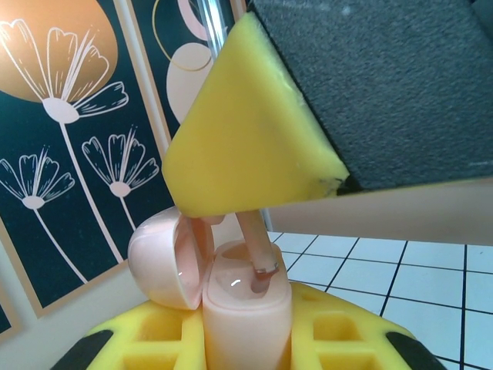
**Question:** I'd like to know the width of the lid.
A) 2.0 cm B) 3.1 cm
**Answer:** A) 2.0 cm

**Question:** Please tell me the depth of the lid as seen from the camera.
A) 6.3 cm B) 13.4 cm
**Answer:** A) 6.3 cm

